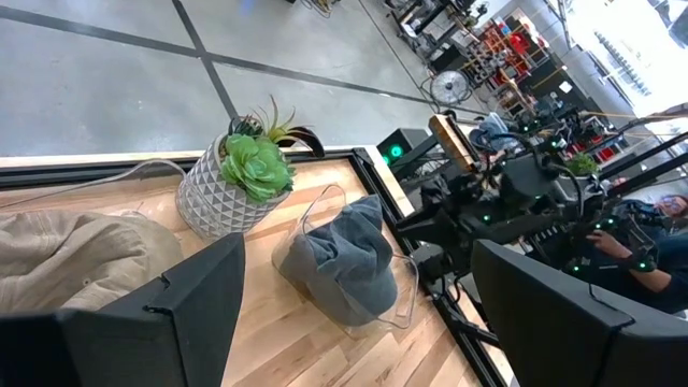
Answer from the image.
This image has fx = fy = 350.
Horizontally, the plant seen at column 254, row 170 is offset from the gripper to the left.
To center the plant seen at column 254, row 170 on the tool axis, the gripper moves 13.6 cm to the left and 7.2 cm down.
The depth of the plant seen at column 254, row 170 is 47.2 cm.
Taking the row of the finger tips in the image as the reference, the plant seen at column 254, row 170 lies above it.
